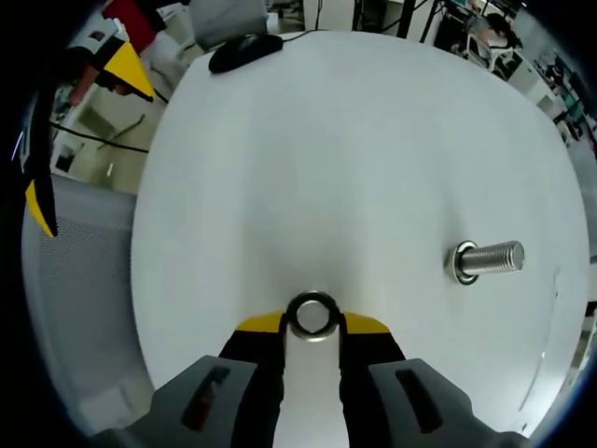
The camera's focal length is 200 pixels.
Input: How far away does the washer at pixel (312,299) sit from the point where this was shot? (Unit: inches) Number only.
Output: 5.0
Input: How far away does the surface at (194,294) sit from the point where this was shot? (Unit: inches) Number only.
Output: 5.3
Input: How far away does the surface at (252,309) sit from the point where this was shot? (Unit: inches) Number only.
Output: 5.1
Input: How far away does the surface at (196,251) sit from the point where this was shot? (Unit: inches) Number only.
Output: 5.6
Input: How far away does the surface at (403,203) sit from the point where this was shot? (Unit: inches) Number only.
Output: 5.4
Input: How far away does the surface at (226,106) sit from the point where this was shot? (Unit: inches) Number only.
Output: 6.8
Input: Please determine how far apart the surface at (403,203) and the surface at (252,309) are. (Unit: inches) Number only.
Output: 5.4
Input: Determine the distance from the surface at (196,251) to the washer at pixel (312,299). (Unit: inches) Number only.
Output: 3.9
